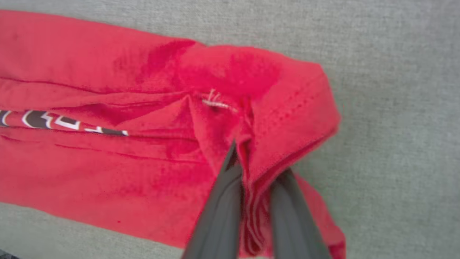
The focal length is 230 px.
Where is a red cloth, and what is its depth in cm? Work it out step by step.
Location: (73, 66)
Endpoints: (121, 232), (153, 34)
Size in pixels = √((153 - 121)² + (232 - 34)²) = 201 px
Physical size ≈ 13.9 cm
Distance = focal length × physical size / size in pixels = 230 × 13.9 / 201 = 15.9 cm
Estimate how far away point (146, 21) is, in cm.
14.7
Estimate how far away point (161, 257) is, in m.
0.156
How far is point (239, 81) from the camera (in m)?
0.122
